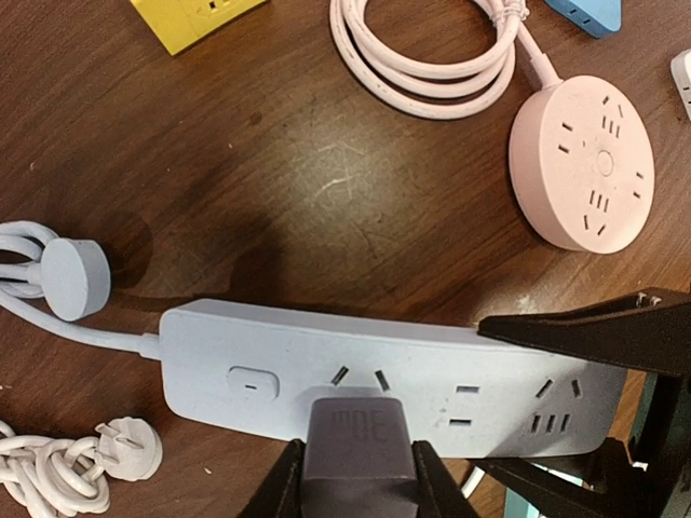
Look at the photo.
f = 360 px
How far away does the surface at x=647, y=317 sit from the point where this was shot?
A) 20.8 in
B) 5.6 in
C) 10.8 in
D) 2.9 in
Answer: D
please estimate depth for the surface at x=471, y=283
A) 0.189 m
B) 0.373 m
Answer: A
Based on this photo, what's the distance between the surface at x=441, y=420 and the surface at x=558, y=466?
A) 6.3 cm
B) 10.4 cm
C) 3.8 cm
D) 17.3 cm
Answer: A
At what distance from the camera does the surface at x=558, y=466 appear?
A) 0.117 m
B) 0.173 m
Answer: A
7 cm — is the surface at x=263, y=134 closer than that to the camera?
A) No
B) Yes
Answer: A
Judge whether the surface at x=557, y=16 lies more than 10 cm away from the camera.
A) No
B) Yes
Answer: B
